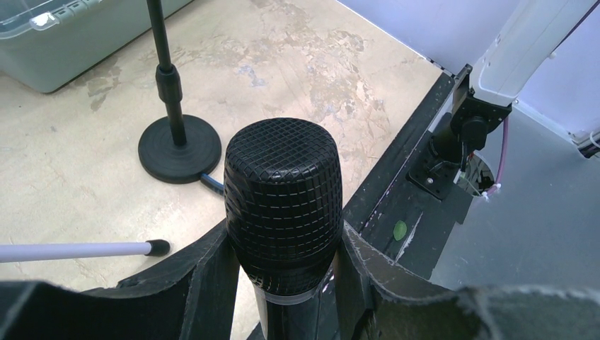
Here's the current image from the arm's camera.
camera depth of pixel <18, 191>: 0.356 meters
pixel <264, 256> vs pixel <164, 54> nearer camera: pixel <264, 256>
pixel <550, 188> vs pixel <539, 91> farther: pixel <539, 91>
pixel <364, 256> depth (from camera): 0.093 meters
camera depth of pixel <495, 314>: 0.031 meters
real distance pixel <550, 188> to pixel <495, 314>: 0.690 meters
